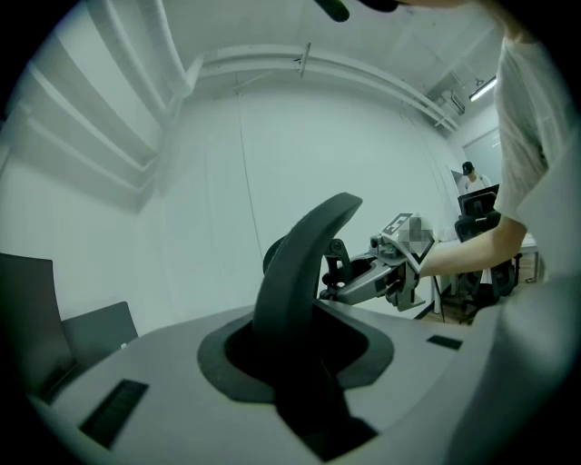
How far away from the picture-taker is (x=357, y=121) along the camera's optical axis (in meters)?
1.204

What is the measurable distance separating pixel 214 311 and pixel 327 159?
1.404 meters

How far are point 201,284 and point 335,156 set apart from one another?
1.415 m

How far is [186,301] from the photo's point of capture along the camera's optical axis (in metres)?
0.723

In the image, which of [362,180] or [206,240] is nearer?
[206,240]

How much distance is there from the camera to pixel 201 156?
890 mm

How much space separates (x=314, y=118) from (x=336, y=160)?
1.735 feet

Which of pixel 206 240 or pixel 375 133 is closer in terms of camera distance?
pixel 206 240

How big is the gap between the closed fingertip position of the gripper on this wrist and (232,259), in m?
0.812

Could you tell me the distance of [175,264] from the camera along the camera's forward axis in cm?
75.0

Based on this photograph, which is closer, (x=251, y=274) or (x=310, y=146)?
(x=251, y=274)

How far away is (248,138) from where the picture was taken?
972 mm

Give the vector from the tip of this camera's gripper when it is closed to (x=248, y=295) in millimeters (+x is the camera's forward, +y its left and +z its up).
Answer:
(687, 275, -359)

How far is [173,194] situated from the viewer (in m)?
0.814

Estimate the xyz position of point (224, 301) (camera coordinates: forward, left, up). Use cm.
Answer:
(76.7, 42.0, -45.7)

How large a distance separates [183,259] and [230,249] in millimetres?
338

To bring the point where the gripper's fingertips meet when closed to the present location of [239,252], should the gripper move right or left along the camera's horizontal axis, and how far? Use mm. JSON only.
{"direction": "left", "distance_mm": 334}

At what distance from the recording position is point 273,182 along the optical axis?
3.092ft

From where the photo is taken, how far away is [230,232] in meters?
0.844

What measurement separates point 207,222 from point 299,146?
91.3 centimetres

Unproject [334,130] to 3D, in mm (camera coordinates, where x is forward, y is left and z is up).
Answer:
(1123, -426, 976)

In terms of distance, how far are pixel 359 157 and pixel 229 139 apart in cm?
115.1

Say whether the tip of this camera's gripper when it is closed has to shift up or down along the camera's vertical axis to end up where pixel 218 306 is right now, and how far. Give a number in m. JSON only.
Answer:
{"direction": "down", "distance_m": 0.436}

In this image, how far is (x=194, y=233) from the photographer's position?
31.68 inches

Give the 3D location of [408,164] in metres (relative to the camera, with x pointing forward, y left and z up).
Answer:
(1.232, -1.388, 0.779)
